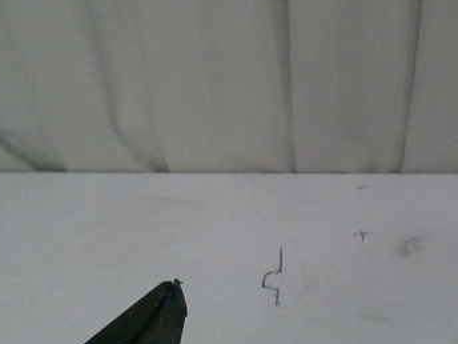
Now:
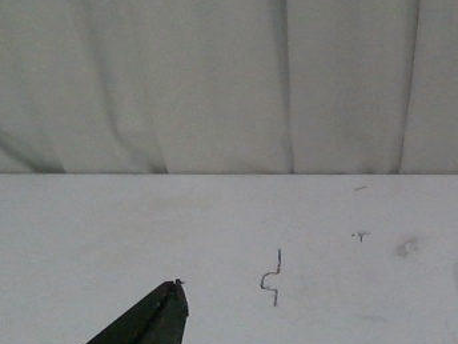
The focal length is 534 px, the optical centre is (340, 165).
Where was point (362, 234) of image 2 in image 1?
[364, 233]
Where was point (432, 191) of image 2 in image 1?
[433, 190]
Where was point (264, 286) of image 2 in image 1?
[265, 285]
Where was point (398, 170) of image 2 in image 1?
[400, 169]
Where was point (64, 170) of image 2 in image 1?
[65, 168]
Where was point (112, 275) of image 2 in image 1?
[113, 273]
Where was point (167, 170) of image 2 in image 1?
[168, 168]
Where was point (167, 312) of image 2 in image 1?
on the gripper
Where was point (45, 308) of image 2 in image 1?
[47, 307]
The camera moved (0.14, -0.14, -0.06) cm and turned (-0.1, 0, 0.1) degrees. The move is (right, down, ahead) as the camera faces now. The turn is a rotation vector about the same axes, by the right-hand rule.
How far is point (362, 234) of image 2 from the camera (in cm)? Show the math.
Match in image 1: (364, 233)
Lens distortion: small
Corrected for the turn = (364, 233) rotated by (0.1, 0, -0.1) degrees = (364, 232)
Disparity in x = 364 - 362 = 2 px, too small to triangulate
Estimated depth ≈ 51.8 cm
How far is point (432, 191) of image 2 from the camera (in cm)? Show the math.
Match in image 1: (433, 190)
Lens distortion: small
Corrected for the turn = (433, 190) rotated by (0.1, 0, -0.1) degrees = (433, 189)
Disparity in y = 189 - 191 = -2 px, too small to triangulate
Estimated depth ≈ 58.5 cm
